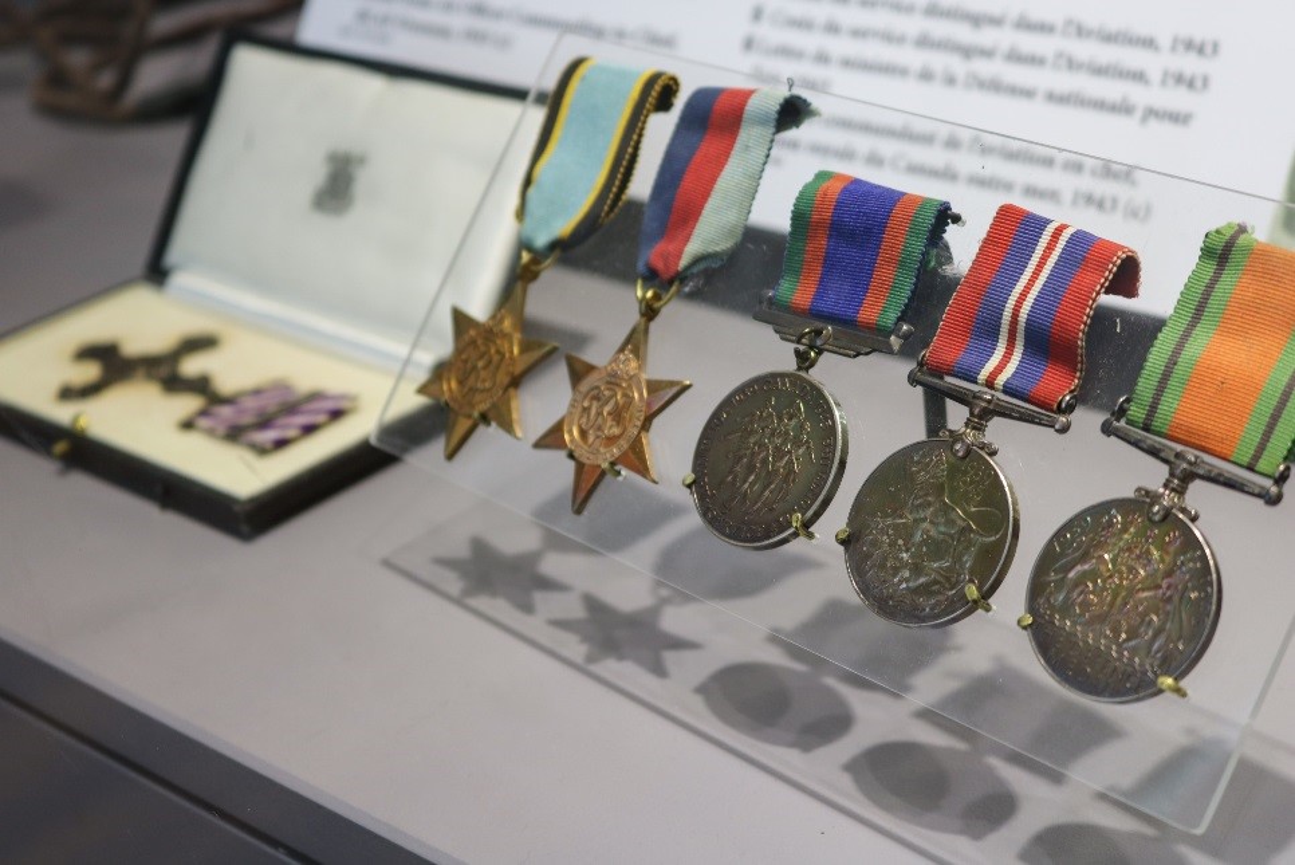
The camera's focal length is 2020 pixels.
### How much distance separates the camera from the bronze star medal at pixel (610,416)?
Around 0.424 metres.

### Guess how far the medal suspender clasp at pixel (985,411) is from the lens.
I'd estimate 0.386 metres.

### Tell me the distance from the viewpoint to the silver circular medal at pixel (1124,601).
The silver circular medal at pixel (1124,601) sits about 0.363 metres away.

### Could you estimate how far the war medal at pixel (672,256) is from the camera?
Approximately 0.431 metres.

